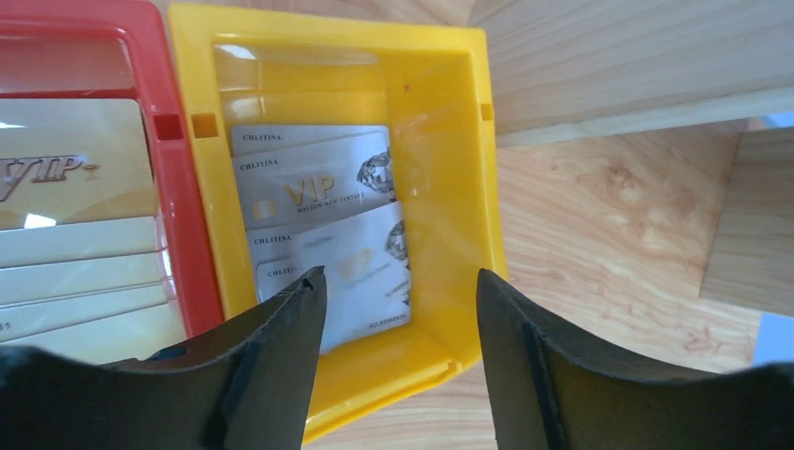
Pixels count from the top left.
Query: Should a rope on the red bin @ x=192, y=244 be pulled leftwards to centre it in the frame?
A. no B. yes
Result: A
Query: Suppose I mirror this picture across its vertical axis. Would the red bin @ x=192, y=244 then appear on the right or left?
A. left B. right
Result: B
